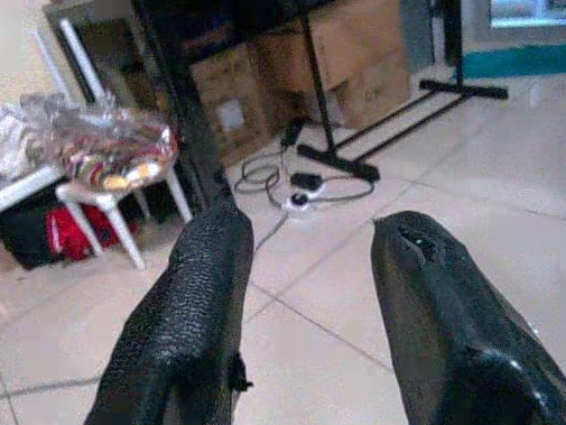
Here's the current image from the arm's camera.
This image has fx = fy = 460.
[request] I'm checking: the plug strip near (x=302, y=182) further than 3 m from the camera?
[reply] no
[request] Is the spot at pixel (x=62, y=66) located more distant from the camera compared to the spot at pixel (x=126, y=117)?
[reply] yes
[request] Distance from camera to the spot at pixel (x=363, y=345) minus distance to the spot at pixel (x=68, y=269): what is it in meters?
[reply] about -0.44 m
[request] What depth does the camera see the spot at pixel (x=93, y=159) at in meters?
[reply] about 1.11 m
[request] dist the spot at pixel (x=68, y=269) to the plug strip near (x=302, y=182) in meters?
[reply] about 0.73 m
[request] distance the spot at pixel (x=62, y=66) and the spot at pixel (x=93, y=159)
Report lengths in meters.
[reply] about 0.68 m
